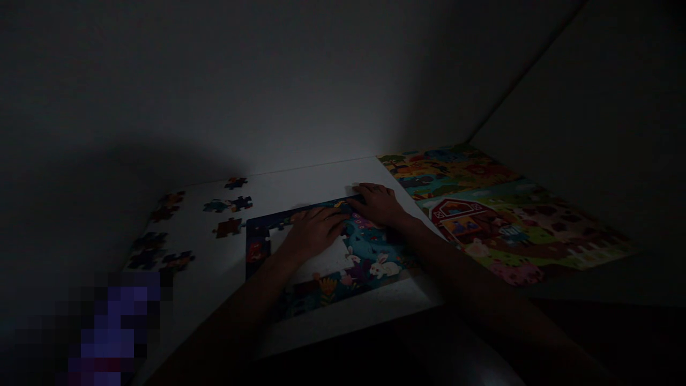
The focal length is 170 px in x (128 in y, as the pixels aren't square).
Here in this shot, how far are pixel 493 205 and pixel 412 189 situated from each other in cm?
17.4

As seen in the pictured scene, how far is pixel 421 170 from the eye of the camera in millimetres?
462

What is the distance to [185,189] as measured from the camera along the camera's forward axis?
0.45 meters

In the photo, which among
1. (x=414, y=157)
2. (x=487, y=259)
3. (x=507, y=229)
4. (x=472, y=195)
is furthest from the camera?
(x=414, y=157)

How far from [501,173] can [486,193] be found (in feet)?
0.39

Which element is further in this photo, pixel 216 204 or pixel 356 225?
pixel 216 204

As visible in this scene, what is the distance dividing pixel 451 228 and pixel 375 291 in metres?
0.21

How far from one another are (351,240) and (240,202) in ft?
0.94

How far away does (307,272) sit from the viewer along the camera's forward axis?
281mm

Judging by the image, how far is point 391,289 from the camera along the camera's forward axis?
259mm

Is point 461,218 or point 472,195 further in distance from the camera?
point 472,195

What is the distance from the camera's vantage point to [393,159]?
505mm

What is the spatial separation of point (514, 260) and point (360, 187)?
32.0 centimetres

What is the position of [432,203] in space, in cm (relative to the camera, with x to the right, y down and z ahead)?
(20.8, 3.0, 37.4)

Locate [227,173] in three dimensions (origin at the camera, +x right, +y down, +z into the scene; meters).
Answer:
(-0.324, -0.078, 0.480)

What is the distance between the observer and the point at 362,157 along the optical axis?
517 mm

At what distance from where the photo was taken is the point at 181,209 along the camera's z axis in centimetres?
39.8

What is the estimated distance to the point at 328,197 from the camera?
401mm

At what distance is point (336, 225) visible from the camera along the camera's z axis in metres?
0.32

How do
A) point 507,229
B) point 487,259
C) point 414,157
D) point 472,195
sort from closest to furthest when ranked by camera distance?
point 487,259 < point 507,229 < point 472,195 < point 414,157

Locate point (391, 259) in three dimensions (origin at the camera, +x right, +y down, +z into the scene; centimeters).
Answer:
(8.9, 15.3, 29.0)

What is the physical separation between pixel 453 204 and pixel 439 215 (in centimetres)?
5.2
